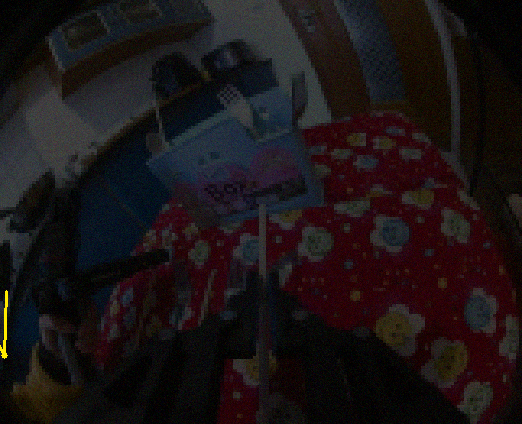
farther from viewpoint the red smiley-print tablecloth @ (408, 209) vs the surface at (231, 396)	The red smiley-print tablecloth @ (408, 209)
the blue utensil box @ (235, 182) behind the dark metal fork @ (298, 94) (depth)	7.7 cm
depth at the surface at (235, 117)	16.1 cm
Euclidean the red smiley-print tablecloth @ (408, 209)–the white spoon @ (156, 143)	31.6 cm
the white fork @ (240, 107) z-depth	20.3 cm
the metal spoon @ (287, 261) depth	19.2 cm
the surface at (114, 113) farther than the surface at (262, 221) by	61.9 cm
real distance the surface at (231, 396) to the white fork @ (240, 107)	29.1 cm
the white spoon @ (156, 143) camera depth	23.4 cm
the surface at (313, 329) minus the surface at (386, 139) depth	-18.8 cm
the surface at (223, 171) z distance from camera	20.4 cm
